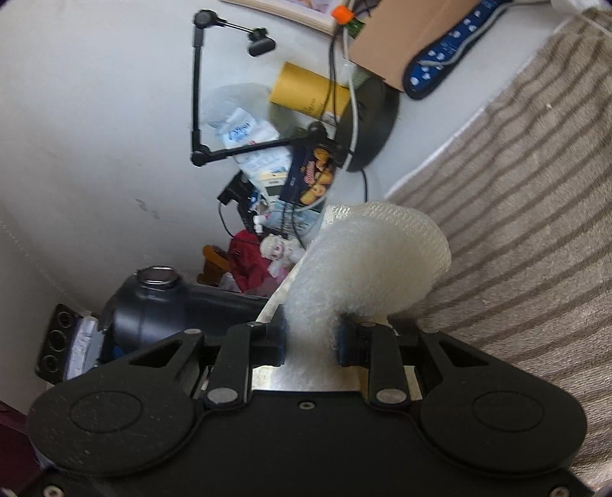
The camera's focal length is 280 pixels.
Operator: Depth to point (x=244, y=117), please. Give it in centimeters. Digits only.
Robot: 40.0
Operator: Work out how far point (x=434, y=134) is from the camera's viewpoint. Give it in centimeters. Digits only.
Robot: 25.1
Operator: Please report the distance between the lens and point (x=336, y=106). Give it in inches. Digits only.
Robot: 17.7
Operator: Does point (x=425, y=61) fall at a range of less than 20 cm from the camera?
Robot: nope
